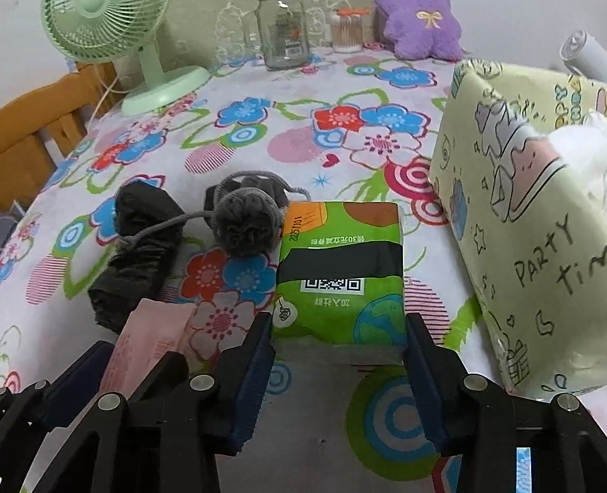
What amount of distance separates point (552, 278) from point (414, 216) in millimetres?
130

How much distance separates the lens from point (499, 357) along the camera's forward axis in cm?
11.9

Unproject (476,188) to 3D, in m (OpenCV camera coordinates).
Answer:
(0.076, -0.026, 0.126)

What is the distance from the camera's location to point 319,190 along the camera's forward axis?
0.234 meters

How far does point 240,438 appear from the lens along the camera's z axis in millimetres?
70

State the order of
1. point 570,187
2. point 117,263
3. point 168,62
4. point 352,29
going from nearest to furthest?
point 570,187 < point 117,263 < point 352,29 < point 168,62

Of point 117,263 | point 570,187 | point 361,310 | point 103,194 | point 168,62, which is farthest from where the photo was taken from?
point 168,62

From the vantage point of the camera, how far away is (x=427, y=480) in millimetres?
101

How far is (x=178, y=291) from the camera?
0.624ft

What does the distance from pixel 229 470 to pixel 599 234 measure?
162mm

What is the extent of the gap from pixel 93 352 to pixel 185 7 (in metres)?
0.622

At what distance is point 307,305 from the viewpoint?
0.114 m

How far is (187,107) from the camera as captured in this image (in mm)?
410

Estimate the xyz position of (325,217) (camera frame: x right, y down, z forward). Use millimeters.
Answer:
(10, -13, 141)

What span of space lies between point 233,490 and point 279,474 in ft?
0.075

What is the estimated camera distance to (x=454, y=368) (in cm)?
8.0

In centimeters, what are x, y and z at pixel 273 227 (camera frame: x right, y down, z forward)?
(-1.7, -1.1, 18.3)

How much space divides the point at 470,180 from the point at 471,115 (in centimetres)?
3.0

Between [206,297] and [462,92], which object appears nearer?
[462,92]

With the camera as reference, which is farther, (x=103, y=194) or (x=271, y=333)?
(x=103, y=194)

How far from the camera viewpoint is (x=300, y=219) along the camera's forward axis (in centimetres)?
14.4

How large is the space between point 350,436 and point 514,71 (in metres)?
0.203

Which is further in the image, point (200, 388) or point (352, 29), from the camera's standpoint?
point (352, 29)
